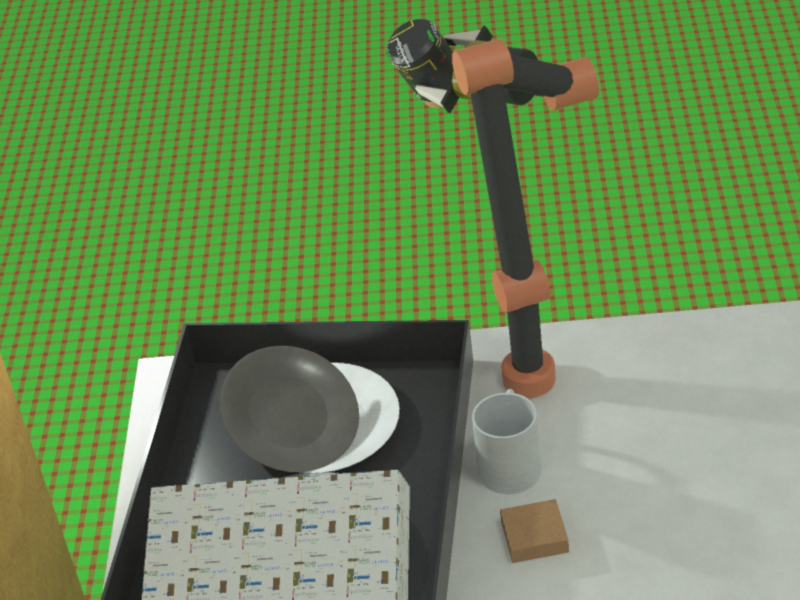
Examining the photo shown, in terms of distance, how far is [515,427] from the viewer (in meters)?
2.281

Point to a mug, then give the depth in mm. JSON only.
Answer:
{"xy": [507, 443], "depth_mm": 2192}

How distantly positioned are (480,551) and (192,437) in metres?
0.451

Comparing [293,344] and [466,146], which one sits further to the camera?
[466,146]

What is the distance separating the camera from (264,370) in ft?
7.727

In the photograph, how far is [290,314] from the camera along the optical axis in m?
3.693

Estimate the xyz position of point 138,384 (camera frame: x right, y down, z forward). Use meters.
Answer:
(-0.369, 0.119, 2.490)

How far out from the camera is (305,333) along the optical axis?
8.025 feet

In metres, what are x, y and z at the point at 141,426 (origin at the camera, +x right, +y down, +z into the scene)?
(-0.355, 0.174, 2.423)

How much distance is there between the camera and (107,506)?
10.913 feet

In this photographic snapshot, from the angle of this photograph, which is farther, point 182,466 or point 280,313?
point 280,313

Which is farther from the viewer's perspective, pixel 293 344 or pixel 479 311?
pixel 479 311

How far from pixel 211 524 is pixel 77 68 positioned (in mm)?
2678

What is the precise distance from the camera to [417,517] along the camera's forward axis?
87.96 inches

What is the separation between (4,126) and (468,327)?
2287mm

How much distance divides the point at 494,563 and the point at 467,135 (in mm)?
2073

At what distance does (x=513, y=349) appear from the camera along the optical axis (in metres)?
2.351

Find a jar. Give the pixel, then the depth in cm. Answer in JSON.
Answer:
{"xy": [421, 56], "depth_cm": 235.9}

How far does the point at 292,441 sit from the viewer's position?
2.317 meters
